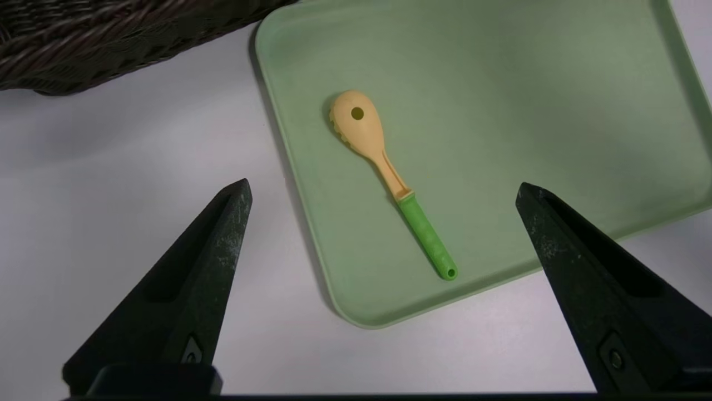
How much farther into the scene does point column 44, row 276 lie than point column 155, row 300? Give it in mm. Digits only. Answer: 187
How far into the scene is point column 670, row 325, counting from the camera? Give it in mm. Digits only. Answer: 68
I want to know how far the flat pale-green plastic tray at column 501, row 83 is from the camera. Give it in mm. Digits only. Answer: 317
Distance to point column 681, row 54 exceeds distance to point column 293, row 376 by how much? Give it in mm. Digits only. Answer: 65
